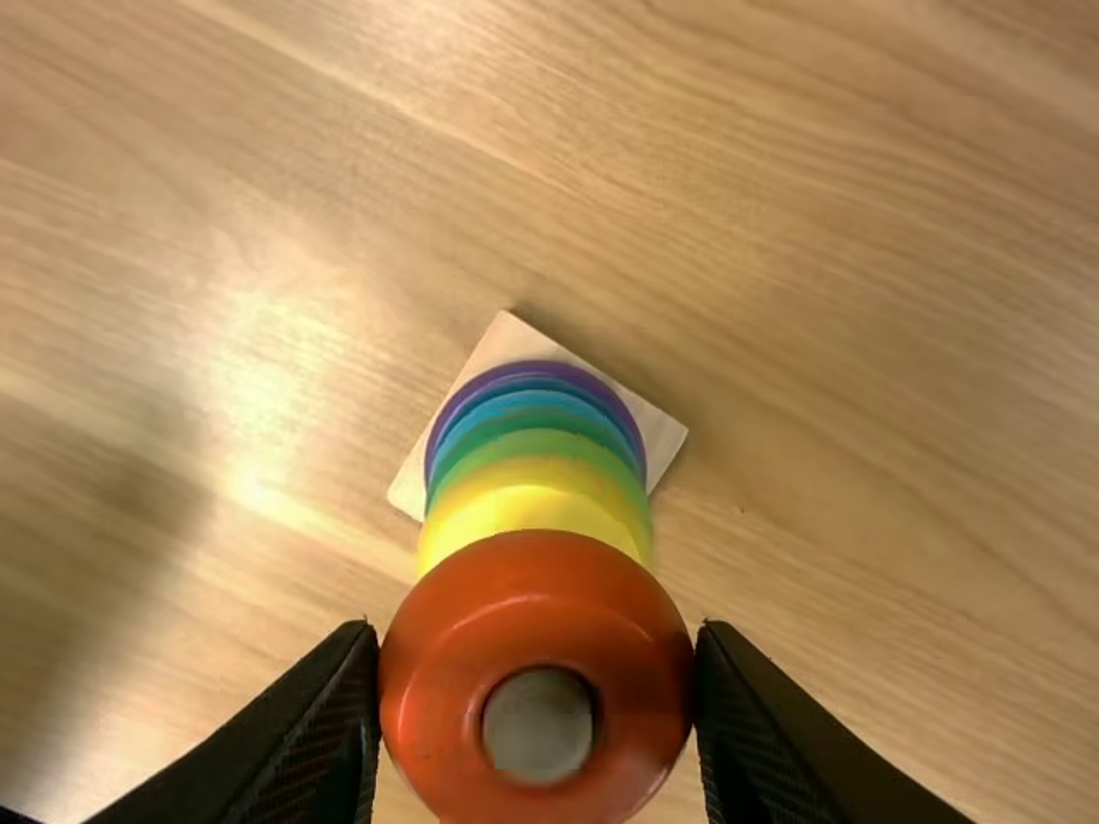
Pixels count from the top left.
Which is further into the scene, the peg or the table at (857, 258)? Answer: table
Measure the width of the peg from the image. In cm, please. Leave out the unit. Answer: 1.4
